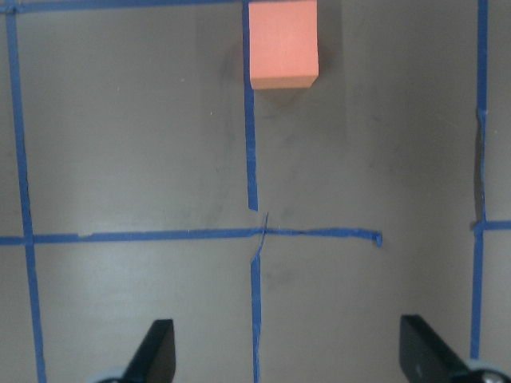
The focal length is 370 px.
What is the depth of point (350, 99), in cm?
37.9
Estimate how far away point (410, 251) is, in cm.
39.3
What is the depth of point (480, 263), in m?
0.393
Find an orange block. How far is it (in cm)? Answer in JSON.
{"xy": [283, 25], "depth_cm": 31.9}
